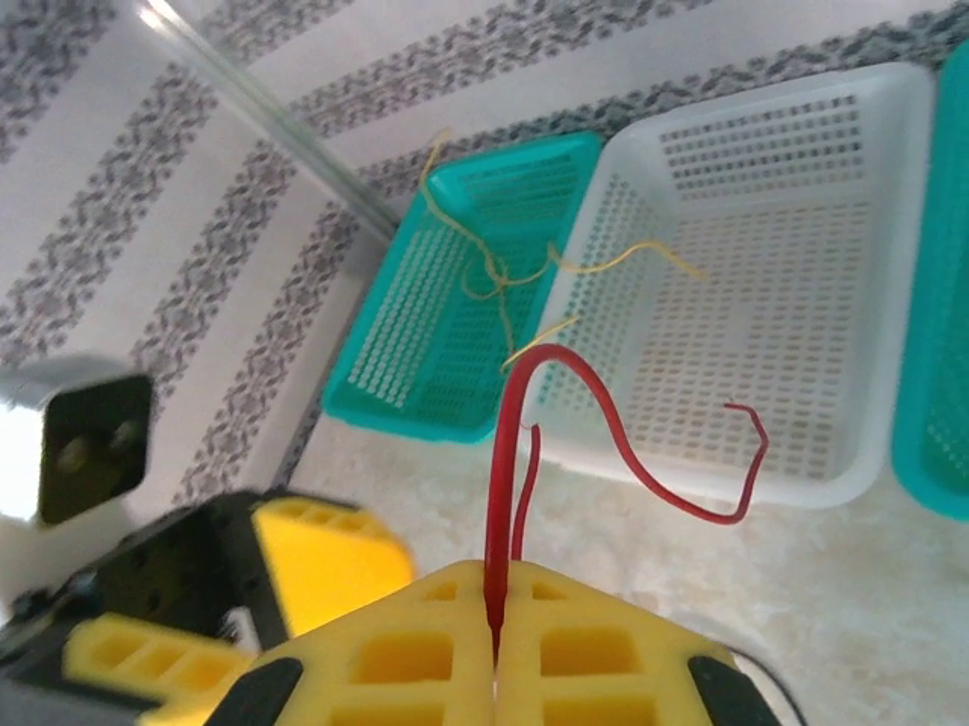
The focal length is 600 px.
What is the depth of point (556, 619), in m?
0.072
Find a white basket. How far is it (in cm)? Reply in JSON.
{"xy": [782, 188], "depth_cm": 54.9}
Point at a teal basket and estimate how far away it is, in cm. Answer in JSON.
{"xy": [426, 348], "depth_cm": 74.7}
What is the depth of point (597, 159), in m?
0.588
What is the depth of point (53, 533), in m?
0.184
